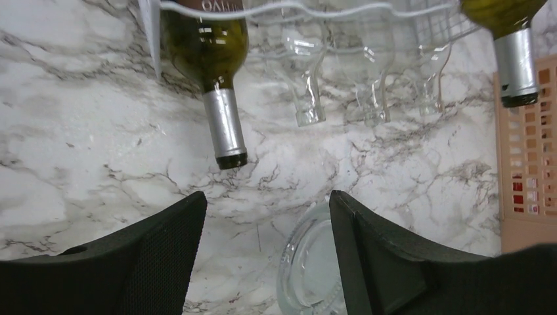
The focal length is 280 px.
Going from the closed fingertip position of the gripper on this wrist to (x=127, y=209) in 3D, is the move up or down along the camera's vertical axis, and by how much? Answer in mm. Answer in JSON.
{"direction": "down", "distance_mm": 26}

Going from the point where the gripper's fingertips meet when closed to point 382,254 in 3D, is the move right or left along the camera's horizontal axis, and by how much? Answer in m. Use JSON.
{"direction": "right", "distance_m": 0.035}

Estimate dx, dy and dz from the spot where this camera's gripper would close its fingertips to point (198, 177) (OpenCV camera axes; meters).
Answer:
(-0.077, -0.002, 0.142)

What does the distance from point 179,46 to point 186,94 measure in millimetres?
66

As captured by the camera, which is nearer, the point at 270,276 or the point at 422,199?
the point at 270,276

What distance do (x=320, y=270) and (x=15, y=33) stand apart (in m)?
0.371

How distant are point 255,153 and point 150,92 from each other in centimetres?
12.3

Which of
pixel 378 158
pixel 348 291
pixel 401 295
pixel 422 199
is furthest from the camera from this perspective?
pixel 422 199

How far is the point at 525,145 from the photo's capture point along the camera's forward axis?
45.0cm

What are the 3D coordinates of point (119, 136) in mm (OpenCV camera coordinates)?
(-151, -23, 264)

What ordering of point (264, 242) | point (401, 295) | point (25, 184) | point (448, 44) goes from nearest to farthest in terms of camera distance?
point (401, 295)
point (25, 184)
point (264, 242)
point (448, 44)

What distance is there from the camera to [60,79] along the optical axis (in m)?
0.248

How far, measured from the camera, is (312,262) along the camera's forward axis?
13.05 inches

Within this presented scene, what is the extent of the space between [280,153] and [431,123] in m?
0.251

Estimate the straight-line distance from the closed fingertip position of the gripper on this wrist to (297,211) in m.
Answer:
0.191

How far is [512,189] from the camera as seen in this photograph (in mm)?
465

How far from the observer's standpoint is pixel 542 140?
429mm

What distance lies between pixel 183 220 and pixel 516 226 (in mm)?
553

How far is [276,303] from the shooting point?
0.321 m

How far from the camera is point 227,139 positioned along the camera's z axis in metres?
0.246

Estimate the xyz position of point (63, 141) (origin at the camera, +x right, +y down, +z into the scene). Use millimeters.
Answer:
(-191, -17, 247)

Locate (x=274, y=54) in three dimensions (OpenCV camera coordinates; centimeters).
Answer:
(-0.7, -12.3, 32.7)

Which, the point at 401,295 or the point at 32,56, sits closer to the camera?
the point at 401,295

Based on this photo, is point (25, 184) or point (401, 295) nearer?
point (401, 295)

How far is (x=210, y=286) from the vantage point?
0.292 metres

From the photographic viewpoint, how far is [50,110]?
0.801 ft

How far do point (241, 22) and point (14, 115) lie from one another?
20.5cm
